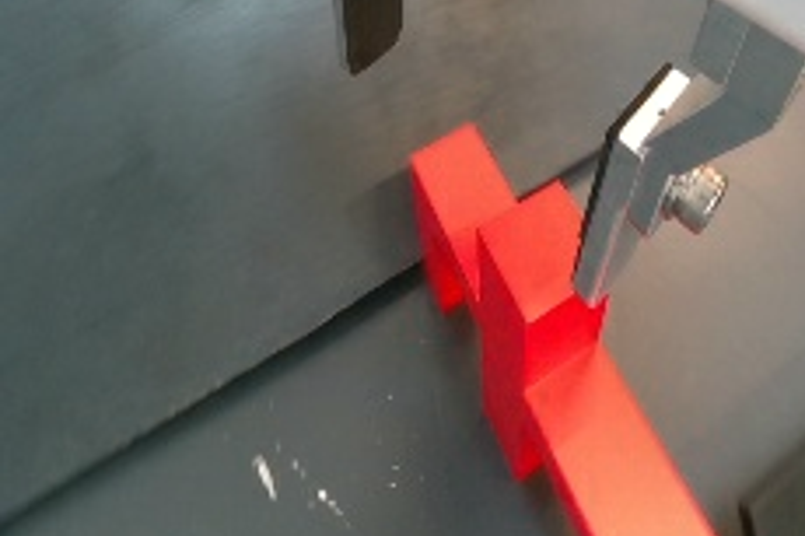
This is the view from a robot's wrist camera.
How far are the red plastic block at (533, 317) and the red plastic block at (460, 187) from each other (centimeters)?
8
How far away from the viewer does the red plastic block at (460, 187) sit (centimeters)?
22
